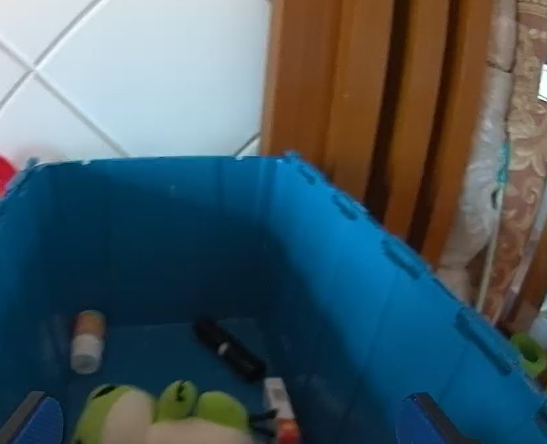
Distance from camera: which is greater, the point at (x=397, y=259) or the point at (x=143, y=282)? the point at (x=143, y=282)
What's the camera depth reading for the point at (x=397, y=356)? around 13.0 in
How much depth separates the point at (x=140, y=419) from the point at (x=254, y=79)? around 15.7 in
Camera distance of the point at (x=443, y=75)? around 31.4 in
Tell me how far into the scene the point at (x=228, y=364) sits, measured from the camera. around 23.6 in
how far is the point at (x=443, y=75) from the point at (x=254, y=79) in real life around 16.1 in
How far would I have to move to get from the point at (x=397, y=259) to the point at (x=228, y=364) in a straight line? around 14.0 in
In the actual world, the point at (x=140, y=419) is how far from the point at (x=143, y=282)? around 11.0 in
